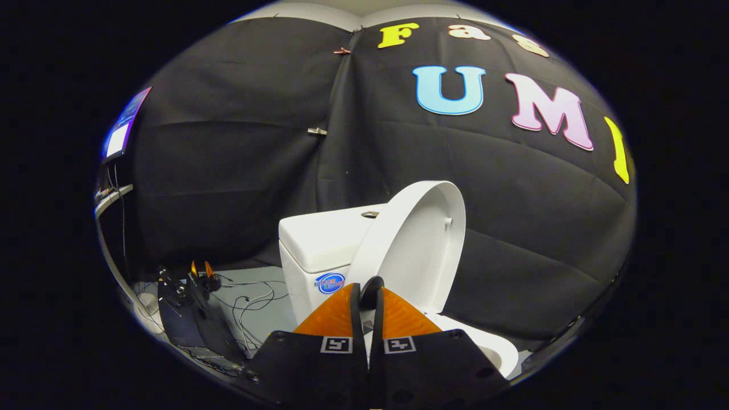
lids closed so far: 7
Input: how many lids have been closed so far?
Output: 7 lids have been closed so far.
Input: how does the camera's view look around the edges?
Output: fisheye, curved with black borders
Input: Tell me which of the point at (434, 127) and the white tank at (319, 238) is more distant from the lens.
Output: point at (434, 127)
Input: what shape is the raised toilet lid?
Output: it's a rounded oval.
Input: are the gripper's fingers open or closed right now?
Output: closed or nearly closed
